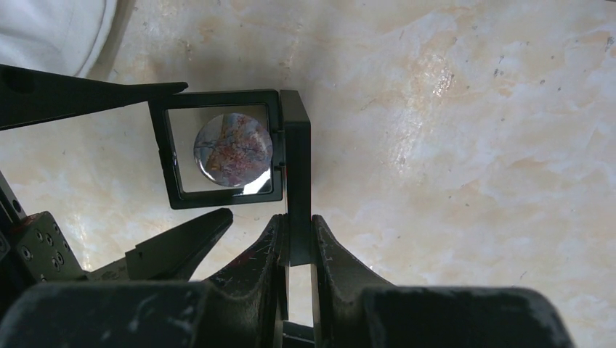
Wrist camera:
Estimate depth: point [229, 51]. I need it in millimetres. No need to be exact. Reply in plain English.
176 mm, roughly.
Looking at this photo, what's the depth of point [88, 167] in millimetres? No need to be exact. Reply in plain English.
About 219 mm.
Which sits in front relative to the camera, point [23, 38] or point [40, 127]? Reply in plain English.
Point [23, 38] is nearer.
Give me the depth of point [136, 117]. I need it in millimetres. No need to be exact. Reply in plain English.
The depth is 200 mm.
